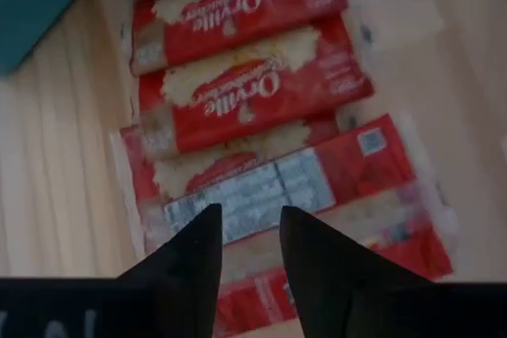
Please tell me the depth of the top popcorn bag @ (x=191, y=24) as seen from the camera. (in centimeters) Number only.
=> 23
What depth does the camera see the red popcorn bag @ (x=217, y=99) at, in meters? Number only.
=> 0.21
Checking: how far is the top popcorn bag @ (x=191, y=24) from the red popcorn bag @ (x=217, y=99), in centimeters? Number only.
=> 6
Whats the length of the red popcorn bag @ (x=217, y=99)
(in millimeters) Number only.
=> 149
